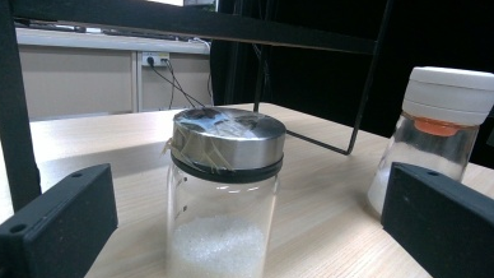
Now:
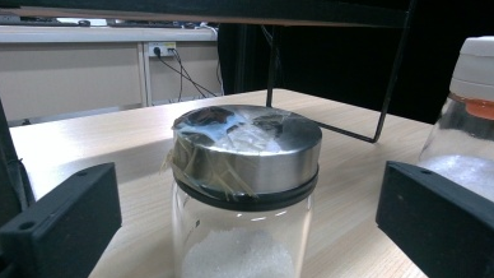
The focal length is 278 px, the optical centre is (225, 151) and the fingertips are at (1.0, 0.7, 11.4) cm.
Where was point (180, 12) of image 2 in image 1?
[181, 31]
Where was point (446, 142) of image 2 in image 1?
[399, 153]
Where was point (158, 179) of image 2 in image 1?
[149, 175]
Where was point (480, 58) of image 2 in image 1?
[422, 83]
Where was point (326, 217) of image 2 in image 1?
[297, 214]
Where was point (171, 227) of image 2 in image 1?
[163, 210]
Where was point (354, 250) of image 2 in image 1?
[319, 240]
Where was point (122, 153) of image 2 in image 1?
[115, 152]
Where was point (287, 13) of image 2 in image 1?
[272, 36]
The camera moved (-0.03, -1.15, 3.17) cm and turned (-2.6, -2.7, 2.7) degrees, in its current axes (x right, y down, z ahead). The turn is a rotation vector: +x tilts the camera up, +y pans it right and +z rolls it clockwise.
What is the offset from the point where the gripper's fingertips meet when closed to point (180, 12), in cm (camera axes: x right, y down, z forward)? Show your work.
In image 1: (181, 31)
Lens distortion: small
Corrected for the turn = (181, 31) rotated by (2.6, 2.7, -2.7) degrees = (188, 19)
Shift in x = 188 - 180 = 8 px, too small to triangulate
Estimated depth: about 15.7 cm
Right of the camera = (x - centre x) * depth / focal length = (180 - 225) * 15.7 / 278 = -2.5 cm
Down from the camera = (y - centre y) * depth / focal length = (12 - 151) * 15.7 / 278 = -7.8 cm
Offset = (right, down, depth) - fingertips = (-2.5, -7.8, 15.7) - (1.0, 0.7, 11.4) = (-3.5, -8.5, 4.3) cm
Between the fingers? no
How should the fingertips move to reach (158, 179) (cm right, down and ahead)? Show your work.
In image 1: (149, 175)
Lens distortion: small, but the shift is too small to rely on once the turn is undone
Estimated depth: about 28.3 cm
Right of the camera = (x - centre x) * depth / focal length = (158 - 225) * 28.3 / 278 = -6.8 cm
Down from the camera = (y - centre y) * depth / focal length = (179 - 151) * 28.3 / 278 = 2.9 cm
Offset = (right, down, depth) - fingertips = (-6.8, 2.9, 28.3) - (1.0, 0.7, 11.4) = (-7.8, 2.2, 16.9) cm
Between the fingers? no
